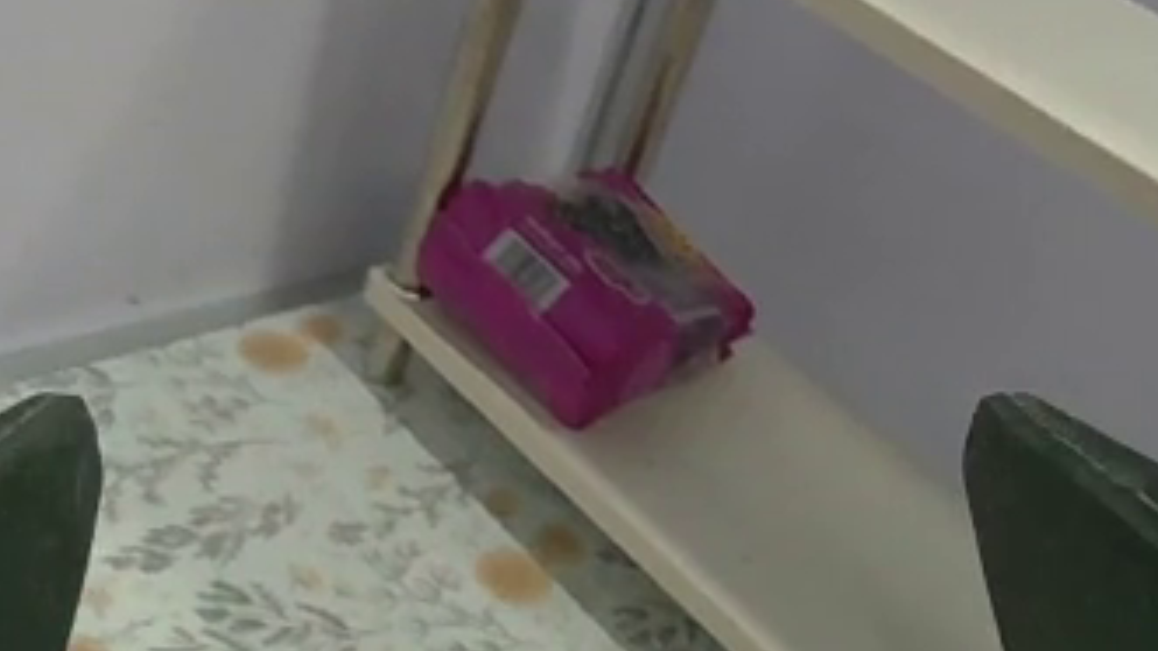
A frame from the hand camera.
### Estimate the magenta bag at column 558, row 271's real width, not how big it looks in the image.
Approximately 14.6 centimeters.

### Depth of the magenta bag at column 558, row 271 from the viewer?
Approximately 77.4 centimeters.

